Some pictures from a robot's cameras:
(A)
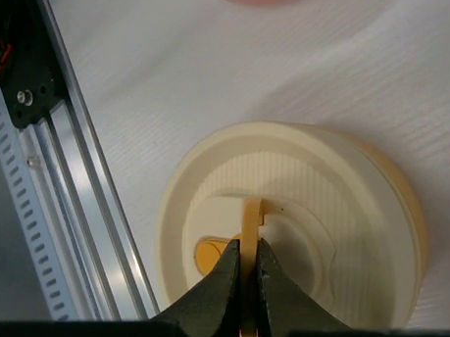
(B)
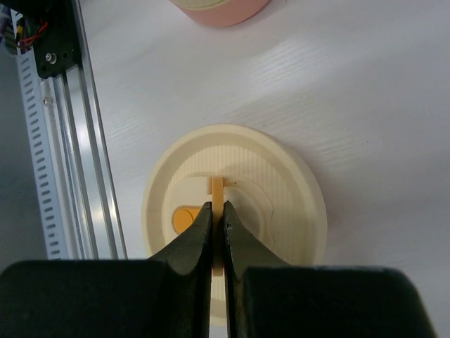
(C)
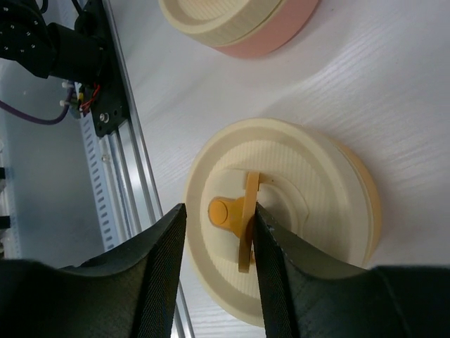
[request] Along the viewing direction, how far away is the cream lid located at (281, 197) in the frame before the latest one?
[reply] 15.2 centimetres
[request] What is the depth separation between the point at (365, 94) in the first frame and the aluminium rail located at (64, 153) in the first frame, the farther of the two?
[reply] 14.2 centimetres
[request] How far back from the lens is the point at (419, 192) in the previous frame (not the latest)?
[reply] 19.5 centimetres
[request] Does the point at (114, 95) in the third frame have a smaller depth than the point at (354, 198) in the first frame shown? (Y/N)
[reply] N
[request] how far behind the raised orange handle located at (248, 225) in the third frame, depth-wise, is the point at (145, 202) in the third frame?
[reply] 18.0 centimetres
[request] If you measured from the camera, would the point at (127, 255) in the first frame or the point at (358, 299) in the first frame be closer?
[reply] The point at (358, 299) in the first frame
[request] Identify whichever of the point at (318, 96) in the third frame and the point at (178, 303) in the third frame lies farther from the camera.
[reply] The point at (178, 303) in the third frame
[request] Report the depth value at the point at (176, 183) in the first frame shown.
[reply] 17.6 centimetres
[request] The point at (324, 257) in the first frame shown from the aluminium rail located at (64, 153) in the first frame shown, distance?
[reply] 26.1 centimetres
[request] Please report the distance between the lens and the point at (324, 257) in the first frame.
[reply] 13.7 centimetres
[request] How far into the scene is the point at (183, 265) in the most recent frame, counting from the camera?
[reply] 28.5 centimetres
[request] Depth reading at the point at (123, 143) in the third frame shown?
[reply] 35.5 centimetres
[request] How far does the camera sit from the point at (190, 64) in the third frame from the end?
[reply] 25.1 centimetres
